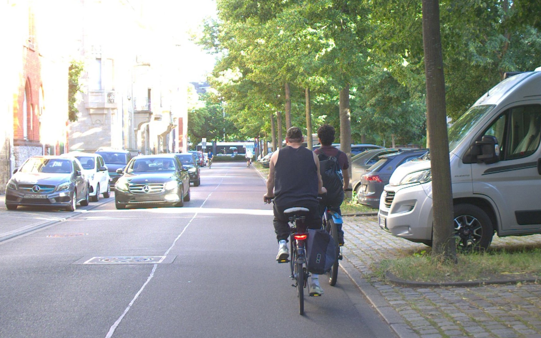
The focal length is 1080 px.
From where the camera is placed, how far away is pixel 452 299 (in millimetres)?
10440

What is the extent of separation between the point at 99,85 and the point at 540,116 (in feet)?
178

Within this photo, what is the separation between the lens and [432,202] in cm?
1392

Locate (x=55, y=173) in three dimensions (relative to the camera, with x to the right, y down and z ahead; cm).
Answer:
(-564, 11, 2818)

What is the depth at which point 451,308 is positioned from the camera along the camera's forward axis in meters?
9.96

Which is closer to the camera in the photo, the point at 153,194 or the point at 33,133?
the point at 153,194

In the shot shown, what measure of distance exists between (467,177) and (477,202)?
1.69 ft

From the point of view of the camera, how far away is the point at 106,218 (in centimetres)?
2492

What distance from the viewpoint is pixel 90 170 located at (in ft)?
96.2

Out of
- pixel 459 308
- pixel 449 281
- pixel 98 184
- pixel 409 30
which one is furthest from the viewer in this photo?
pixel 98 184

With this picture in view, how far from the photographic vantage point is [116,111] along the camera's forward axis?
68085 millimetres

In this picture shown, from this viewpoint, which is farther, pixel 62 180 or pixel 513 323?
pixel 62 180

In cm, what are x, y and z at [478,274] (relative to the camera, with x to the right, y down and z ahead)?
(224, 113, 1161)

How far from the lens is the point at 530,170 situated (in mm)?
13914

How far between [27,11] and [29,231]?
19535 mm

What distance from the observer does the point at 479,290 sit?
36.0 feet

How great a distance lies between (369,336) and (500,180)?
574cm

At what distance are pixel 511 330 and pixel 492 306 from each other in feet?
4.26

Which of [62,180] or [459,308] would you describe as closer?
[459,308]

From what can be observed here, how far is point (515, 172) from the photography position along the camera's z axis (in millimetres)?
13950

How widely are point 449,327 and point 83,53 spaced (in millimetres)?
51507

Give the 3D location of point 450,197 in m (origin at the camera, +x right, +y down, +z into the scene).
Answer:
(2.03, 0.31, 12.10)

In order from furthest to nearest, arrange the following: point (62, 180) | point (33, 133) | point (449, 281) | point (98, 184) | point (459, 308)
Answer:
point (33, 133) > point (98, 184) > point (62, 180) > point (449, 281) > point (459, 308)
